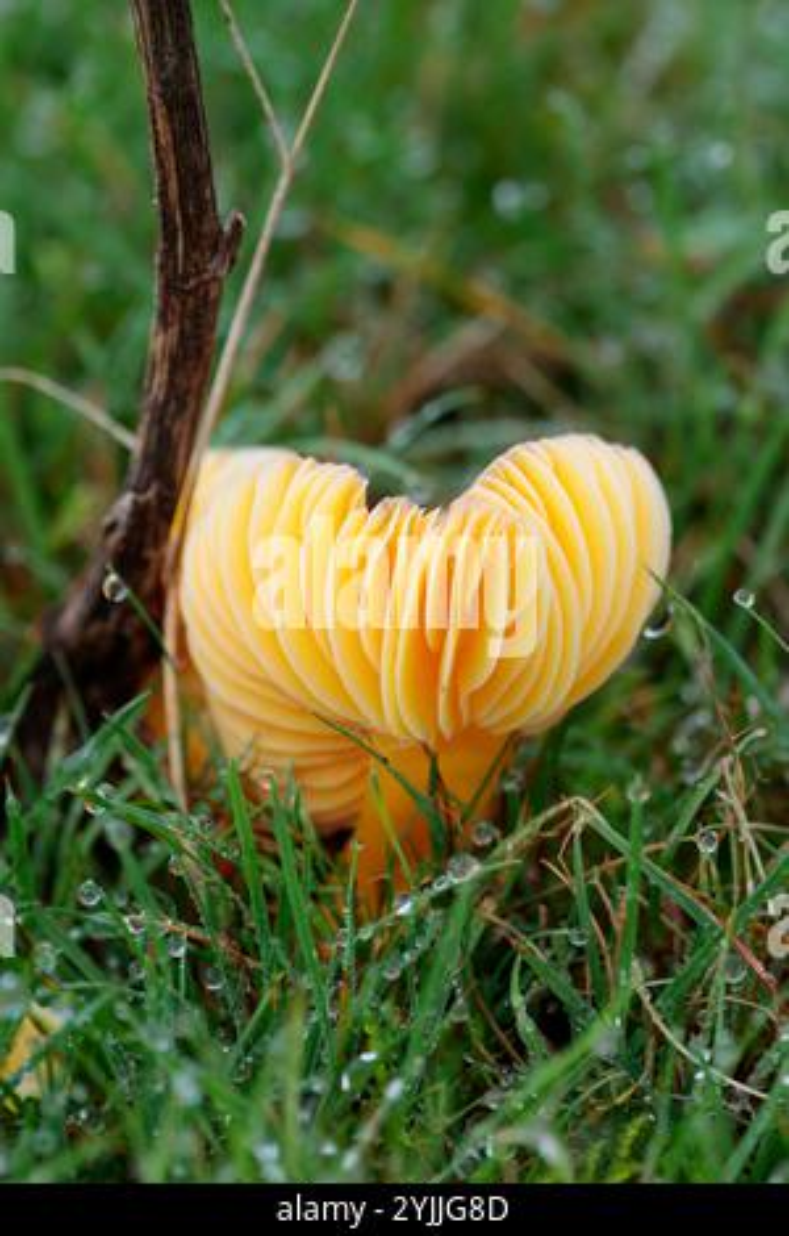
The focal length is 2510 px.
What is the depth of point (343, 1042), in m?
0.22
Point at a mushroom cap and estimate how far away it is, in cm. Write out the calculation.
Location: (414, 608)
Endpoints: (193, 656), (666, 550)
Apparent size = sqrt((666 - 193)^2 + (656 - 550)^2) = 485 px
Physical size ≈ 4.3 cm
Distance from the camera = focal length * physical size / apparent size = 2510 * 4.3 / 485 = 22.3 cm
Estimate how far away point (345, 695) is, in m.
0.23
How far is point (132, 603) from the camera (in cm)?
25.0
